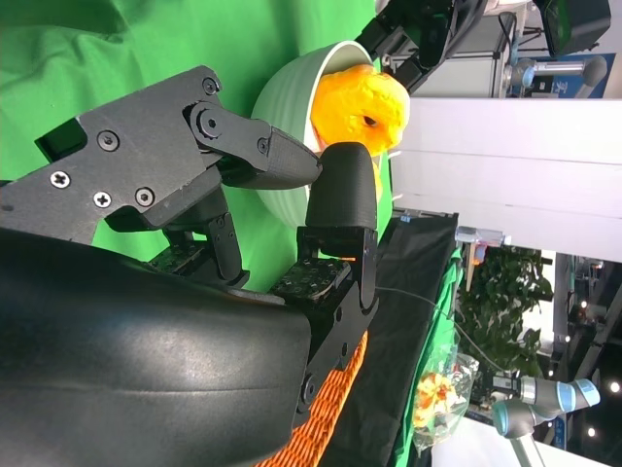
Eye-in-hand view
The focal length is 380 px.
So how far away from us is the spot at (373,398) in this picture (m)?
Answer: 0.93
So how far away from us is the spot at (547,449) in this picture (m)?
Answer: 1.63
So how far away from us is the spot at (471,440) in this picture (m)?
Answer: 1.70
